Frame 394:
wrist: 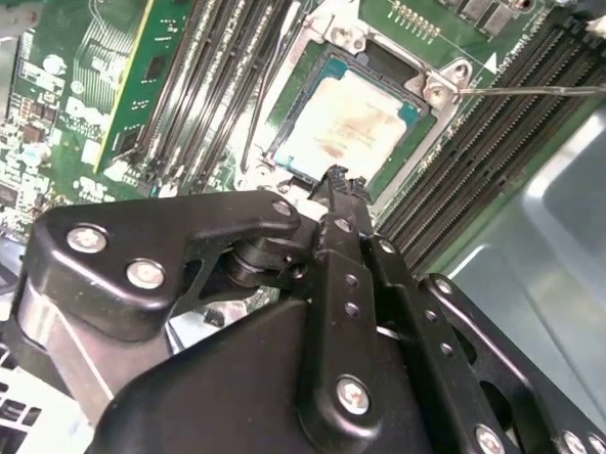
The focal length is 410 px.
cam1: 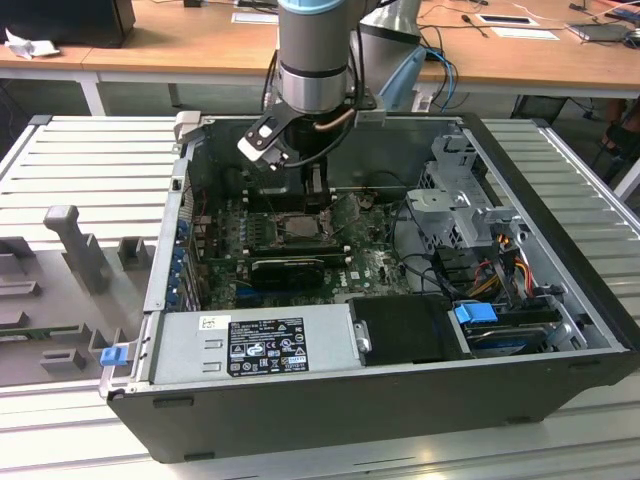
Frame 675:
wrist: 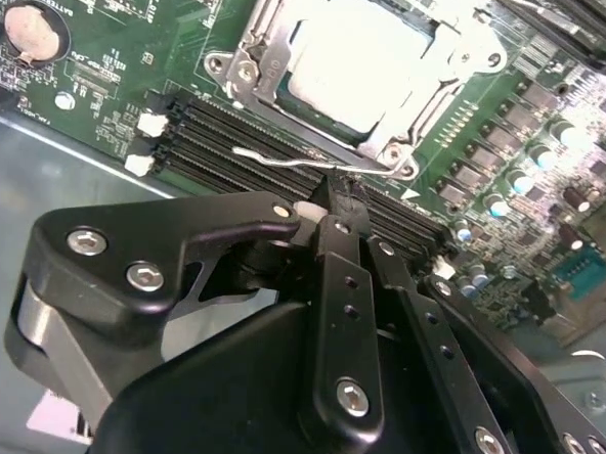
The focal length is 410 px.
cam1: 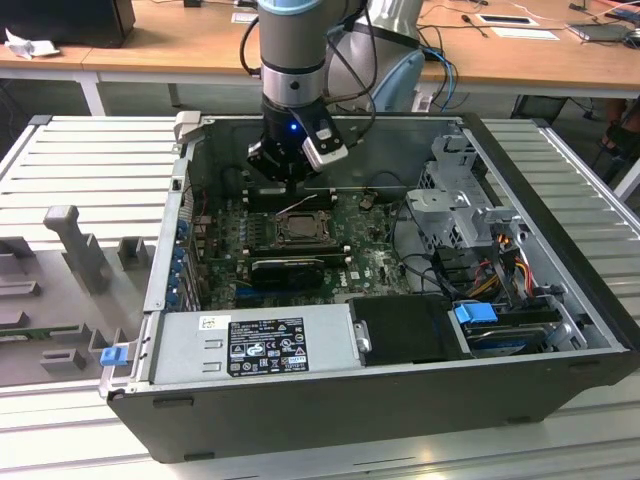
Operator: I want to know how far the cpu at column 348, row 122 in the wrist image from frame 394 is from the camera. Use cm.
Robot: About 17.2 cm.
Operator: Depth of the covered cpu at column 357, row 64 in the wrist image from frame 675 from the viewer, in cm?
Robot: About 15.2 cm.
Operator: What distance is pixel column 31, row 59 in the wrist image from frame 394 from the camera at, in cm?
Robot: About 16.9 cm.
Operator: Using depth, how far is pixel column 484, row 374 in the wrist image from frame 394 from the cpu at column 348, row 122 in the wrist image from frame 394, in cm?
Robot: About 11.2 cm.
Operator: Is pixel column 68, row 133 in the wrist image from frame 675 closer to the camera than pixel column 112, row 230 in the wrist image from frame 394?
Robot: No.
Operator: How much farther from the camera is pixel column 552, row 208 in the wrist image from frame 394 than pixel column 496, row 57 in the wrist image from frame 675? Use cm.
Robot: 2.6 cm.
